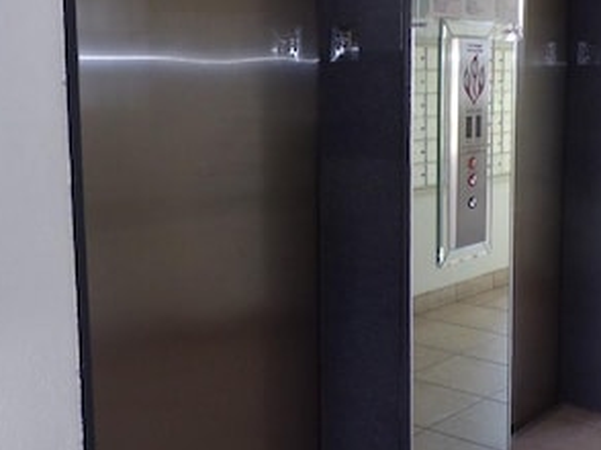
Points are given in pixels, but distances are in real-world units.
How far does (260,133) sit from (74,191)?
764mm

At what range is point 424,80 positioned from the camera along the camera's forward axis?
215 cm

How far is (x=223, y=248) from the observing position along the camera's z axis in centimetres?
210

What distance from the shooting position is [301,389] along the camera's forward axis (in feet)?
7.80

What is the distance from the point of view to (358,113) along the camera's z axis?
85.8 inches

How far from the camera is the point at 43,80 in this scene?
138 centimetres

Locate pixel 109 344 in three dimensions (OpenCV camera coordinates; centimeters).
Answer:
(-42, 26, 188)

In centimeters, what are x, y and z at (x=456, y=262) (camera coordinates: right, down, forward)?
(46, 11, 237)

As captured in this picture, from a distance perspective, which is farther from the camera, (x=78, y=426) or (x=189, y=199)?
(x=189, y=199)

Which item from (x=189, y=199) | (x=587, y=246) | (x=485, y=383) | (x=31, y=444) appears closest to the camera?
(x=31, y=444)

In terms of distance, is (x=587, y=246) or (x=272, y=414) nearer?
(x=272, y=414)

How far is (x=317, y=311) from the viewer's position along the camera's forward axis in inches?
94.2

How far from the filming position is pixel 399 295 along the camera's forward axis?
219cm

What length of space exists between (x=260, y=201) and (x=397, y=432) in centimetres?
74

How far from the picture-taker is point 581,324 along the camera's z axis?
343 centimetres

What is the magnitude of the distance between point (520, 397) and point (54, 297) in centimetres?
235

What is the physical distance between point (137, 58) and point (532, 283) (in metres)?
2.08

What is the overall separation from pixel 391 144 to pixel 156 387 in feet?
2.76

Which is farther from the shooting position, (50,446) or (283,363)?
(283,363)

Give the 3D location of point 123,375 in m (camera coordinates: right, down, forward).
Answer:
(-0.40, 0.34, 1.92)

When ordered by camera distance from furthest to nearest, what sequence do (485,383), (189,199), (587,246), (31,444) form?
(587,246) → (485,383) → (189,199) → (31,444)

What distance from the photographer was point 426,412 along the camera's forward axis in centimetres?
234

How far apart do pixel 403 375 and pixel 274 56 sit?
92 cm
